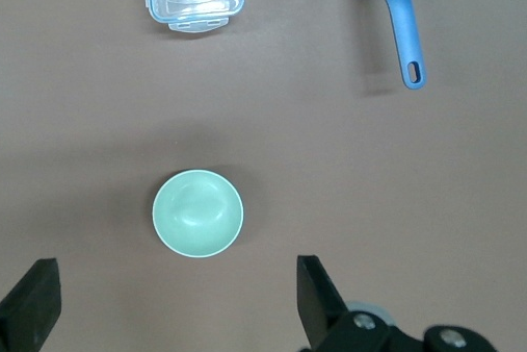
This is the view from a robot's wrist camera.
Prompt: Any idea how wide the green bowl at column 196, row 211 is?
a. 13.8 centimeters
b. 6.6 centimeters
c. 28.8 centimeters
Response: a

